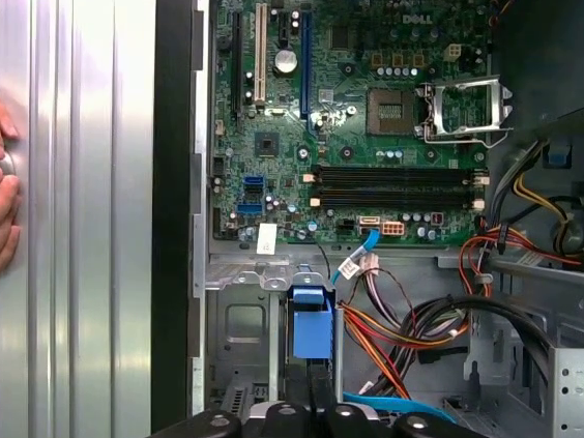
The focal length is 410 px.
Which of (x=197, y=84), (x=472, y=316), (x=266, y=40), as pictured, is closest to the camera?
(x=197, y=84)

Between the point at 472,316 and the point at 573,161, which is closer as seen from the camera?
the point at 472,316

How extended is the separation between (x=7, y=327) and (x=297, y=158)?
1.036 ft

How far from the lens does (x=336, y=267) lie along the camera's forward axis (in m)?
0.372

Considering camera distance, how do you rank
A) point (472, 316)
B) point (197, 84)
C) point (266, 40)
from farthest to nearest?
point (266, 40)
point (472, 316)
point (197, 84)

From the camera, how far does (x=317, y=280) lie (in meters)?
0.225

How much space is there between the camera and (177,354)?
0.206 meters

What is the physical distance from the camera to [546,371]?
261 millimetres

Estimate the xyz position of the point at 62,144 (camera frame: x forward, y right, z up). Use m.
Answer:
(0.377, -0.216, 0.070)

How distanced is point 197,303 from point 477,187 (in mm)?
264

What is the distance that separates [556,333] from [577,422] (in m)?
0.062

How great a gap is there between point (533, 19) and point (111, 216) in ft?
1.273

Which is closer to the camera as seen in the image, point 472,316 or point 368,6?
point 472,316

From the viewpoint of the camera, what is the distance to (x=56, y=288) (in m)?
0.376

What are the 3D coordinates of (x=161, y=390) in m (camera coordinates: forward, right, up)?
(0.205, -0.067, -0.088)

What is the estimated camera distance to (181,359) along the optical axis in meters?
0.206

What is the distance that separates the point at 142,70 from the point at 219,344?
0.265 metres

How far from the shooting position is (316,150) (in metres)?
0.365

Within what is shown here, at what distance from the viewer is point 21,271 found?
37.4 cm

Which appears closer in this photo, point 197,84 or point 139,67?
point 197,84

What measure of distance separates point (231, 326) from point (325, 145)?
186 mm

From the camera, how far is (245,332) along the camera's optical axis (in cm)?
37.6

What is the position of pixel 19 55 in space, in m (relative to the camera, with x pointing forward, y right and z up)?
(0.376, -0.258, 0.155)
